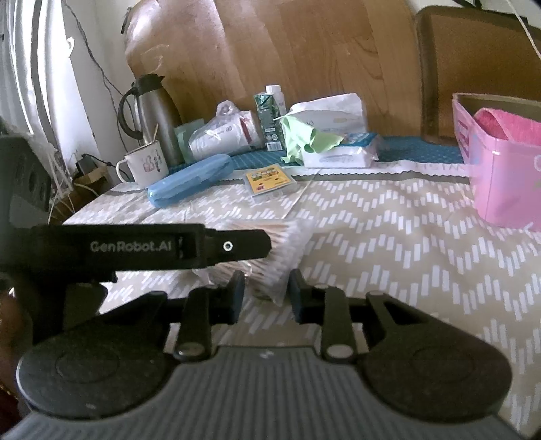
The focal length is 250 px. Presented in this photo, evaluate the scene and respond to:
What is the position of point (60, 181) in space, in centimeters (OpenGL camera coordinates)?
(-67.3, 10.8, -59.6)

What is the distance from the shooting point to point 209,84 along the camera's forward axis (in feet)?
1.827

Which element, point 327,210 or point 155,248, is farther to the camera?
point 327,210

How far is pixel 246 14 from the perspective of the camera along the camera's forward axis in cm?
41.7

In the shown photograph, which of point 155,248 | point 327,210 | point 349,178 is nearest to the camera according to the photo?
point 155,248

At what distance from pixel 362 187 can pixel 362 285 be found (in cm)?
13.0

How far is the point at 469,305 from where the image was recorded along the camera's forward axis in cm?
9.6

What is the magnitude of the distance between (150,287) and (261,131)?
0.387 m

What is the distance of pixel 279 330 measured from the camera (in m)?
0.130

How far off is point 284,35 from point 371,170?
1.204 ft

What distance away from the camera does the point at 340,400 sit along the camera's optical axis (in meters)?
0.037

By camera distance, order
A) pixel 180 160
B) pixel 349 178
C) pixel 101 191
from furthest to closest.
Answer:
pixel 101 191
pixel 180 160
pixel 349 178

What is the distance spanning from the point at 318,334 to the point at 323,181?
7.61 inches

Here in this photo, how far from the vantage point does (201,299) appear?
81mm

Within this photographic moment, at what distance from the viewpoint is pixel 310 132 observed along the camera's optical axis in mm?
284

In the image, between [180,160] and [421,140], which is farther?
[180,160]

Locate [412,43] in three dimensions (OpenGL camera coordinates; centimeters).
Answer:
(27.7, 32.4, -32.5)

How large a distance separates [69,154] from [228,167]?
32.75 inches

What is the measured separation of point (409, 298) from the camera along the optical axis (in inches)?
4.66

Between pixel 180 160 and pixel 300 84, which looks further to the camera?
pixel 180 160

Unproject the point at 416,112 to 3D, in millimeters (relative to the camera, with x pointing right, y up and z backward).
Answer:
(299, 202, -398)

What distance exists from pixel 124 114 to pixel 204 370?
68.6 centimetres

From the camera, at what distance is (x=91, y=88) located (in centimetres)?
58.5
